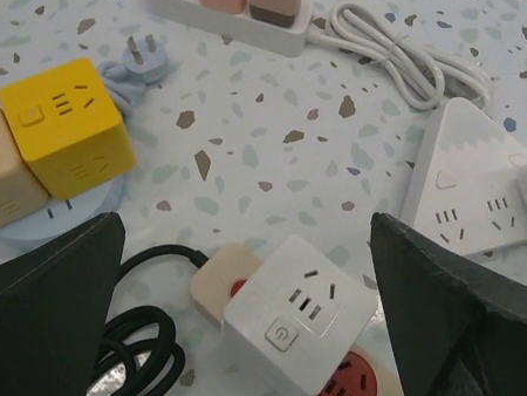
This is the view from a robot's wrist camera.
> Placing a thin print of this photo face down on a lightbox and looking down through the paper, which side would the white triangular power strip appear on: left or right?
left
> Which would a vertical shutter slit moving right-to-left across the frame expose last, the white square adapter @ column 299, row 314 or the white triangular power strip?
the white square adapter
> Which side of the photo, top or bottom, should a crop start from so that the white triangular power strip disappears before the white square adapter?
top
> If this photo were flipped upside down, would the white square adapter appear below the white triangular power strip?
no
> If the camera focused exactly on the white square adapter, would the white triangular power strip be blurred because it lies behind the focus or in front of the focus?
behind the focus
